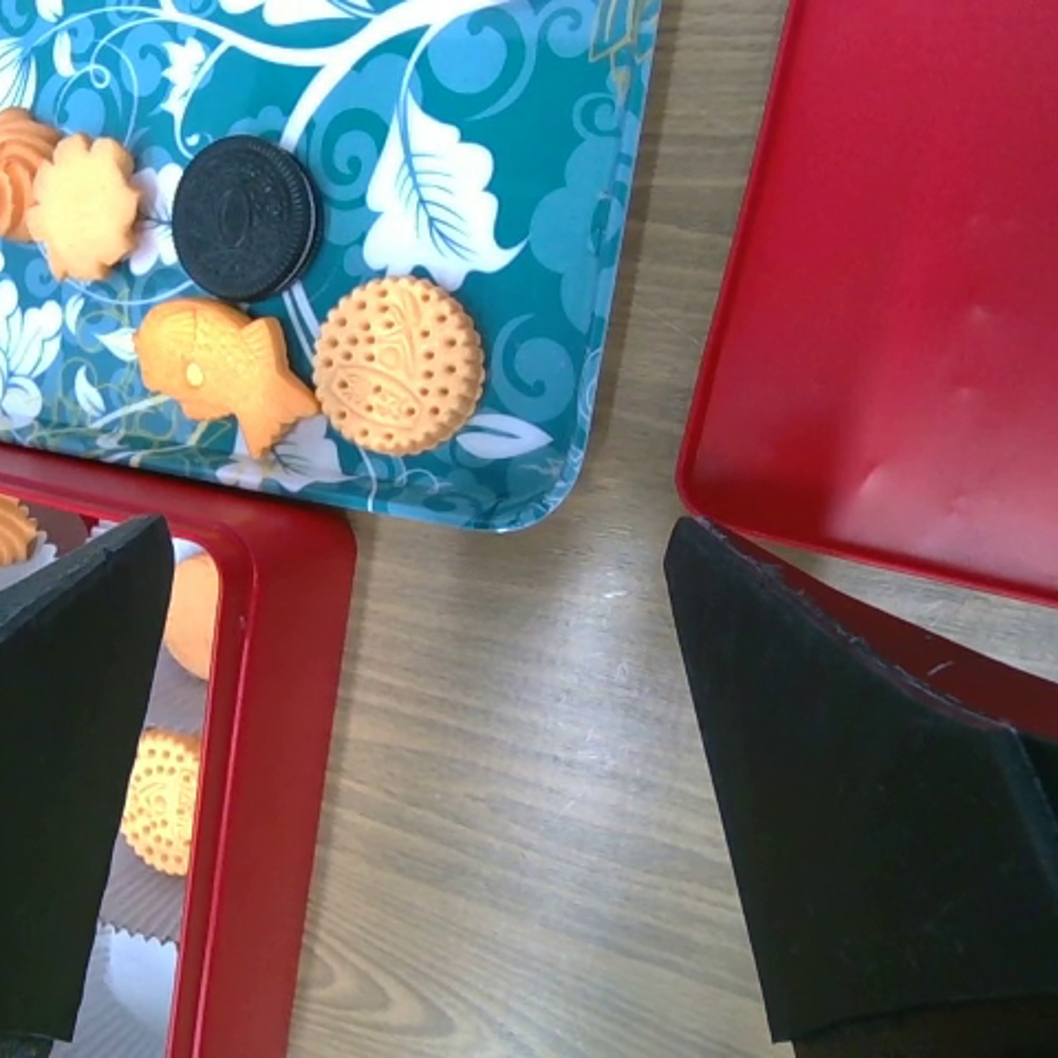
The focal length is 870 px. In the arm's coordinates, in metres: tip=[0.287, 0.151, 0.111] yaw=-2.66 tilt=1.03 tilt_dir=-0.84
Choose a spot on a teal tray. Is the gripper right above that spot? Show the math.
Teal tray: pixel (463, 131)
Where the gripper would land: (546, 624)
Offset right in the image ≈ -0.013 m
Offset up in the image ≈ 0.132 m
Image right, in the arm's axes = (cos(yaw), sin(yaw)) = (cos(-2.66), sin(-2.66)) = (-0.886, -0.463)
Image up, in the arm's axes = (-sin(yaw), cos(yaw)) = (0.463, -0.886)
Move = offset right × image right + offset up × image up = -0.013 × (-0.886, -0.463) + 0.132 × (0.463, -0.886) = (0.073, -0.111) m
Target = tip + move = (0.287, 0.151) + (0.073, -0.111) = (0.360, 0.040) m
Length of the move = √(0.073² + (-0.111)²) = 0.133 m
Lined up (within 0.02 m)? 0.133 ≥ 0.02, so no
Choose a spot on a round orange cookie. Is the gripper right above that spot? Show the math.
Round orange cookie: pixel (400, 364)
Where the gripper would land: (546, 624)
Offset right in the image ≈ -0.032 m
Offset up in the image ≈ 0.069 m
Image right, in the arm's axes = (cos(yaw), sin(yaw)) = (cos(-2.66), sin(-2.66)) = (-0.886, -0.463)
Image up, in the arm's axes = (-sin(yaw), cos(yaw)) = (0.463, -0.886)
Move = offset right × image right + offset up × image up = -0.032 × (-0.886, -0.463) + 0.069 × (0.463, -0.886) = (0.060, -0.046) m
Target = tip + move = (0.287, 0.151) + (0.060, -0.046) = (0.347, 0.105) m
Length of the move = √(0.060² + (-0.046)²) = 0.076 m
Lined up (within 0.02 m)? 0.076 ≥ 0.02, so no
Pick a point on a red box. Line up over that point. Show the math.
Red box: pixel (283, 556)
Where the gripper would land: (546, 624)
Offset right in the image ≈ -0.057 m
Offset up in the image ≈ 0.018 m
Image right, in the arm's axes = (cos(yaw), sin(yaw)) = (cos(-2.66), sin(-2.66)) = (-0.886, -0.463)
Image up, in the arm's axes = (-sin(yaw), cos(yaw)) = (0.463, -0.886)
Move = offset right × image right + offset up × image up = -0.057 × (-0.886, -0.463) + 0.018 × (0.463, -0.886) = (0.059, 0.010) m
Target = tip + move = (0.287, 0.151) + (0.059, 0.010) = (0.346, 0.161) m
Length of the move = √(0.059² + 0.010²) = 0.060 m
Lined up before the move (within 0.02 m)? 0.060 ≥ 0.02, so no
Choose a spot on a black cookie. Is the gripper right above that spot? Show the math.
Black cookie: pixel (250, 219)
Where the gripper would land: (546, 624)
Offset right in the image ≈ -0.074 m
Offset up in the image ≈ 0.114 m
Image right, in the arm's axes = (cos(yaw), sin(yaw)) = (cos(-2.66), sin(-2.66)) = (-0.886, -0.463)
Image up, in the arm's axes = (-sin(yaw), cos(yaw)) = (0.463, -0.886)
Move = offset right × image right + offset up × image up = -0.074 × (-0.886, -0.463) + 0.114 × (0.463, -0.886) = (0.118, -0.067) m
Target = tip + move = (0.287, 0.151) + (0.118, -0.067) = (0.405, 0.084) m
Length of the move = √(0.118² + (-0.067)²) = 0.136 m
Lined up (within 0.02 m)? 0.136 ≥ 0.02, so no
